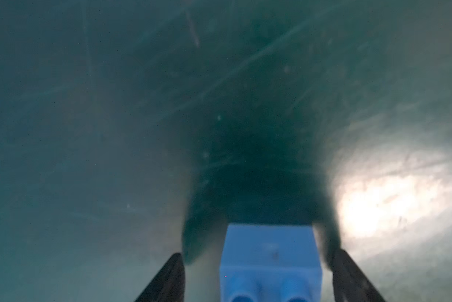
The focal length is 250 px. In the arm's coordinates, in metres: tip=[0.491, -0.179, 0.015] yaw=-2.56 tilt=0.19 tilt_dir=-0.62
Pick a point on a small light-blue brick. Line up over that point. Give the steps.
Small light-blue brick: at (269, 268)
Where the gripper would land: (254, 258)
Offset right in the picture ≈ 0.006 m
Offset up in the picture ≈ 0.016 m (measured parallel to the ground, though from here the point appears below the landing spot)
Picture right, in the arm's axes = (cos(yaw), sin(yaw)) = (cos(-2.56), sin(-2.56)) = (-0.836, -0.549)
Picture up, in the arm's axes = (-sin(yaw), cos(yaw)) = (0.549, -0.836)
Move = offset right × picture right + offset up × picture up = 0.006 × (-0.836, -0.549) + 0.016 × (0.549, -0.836) = (0.004, -0.017) m
Goal = tip + move = (0.491, -0.179) + (0.004, -0.017) = (0.495, -0.196) m
Distance to move = √(0.004² + (-0.017)²) = 0.017 m
Lined up to begin with (within 0.02 m)? 0.017 < 0.02, so yes
